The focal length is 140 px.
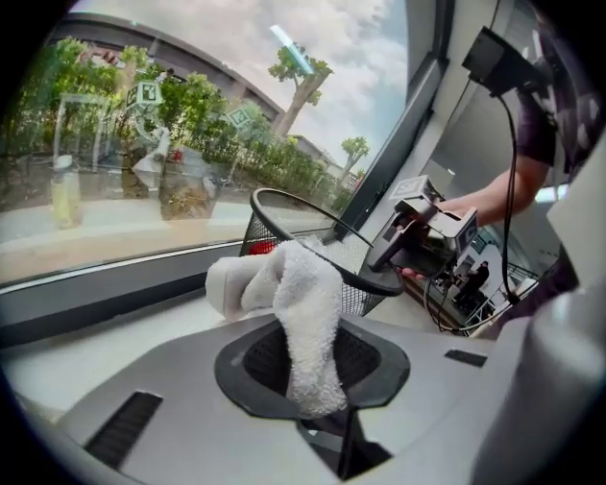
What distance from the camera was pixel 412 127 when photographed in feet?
2.314

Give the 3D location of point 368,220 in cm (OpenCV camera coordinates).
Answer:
(84.8, -28.8, 177.4)

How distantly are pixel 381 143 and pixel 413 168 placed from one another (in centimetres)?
102.9

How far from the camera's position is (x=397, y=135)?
2.502 ft

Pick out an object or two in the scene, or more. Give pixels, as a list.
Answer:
- white cloth (307, 326)
- capped bottle (60, 190)

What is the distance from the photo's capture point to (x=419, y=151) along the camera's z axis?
1327 mm

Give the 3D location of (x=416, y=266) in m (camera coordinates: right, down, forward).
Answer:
(0.178, 0.038, 0.191)

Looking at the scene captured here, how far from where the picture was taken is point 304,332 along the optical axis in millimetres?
82

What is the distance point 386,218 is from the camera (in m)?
1.670

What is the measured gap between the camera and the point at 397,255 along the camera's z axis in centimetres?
22.1

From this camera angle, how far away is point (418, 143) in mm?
1309

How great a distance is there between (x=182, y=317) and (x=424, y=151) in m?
2.426

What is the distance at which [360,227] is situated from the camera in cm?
182.7

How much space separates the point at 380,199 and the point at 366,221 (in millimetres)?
338

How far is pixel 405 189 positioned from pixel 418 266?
0.133 metres
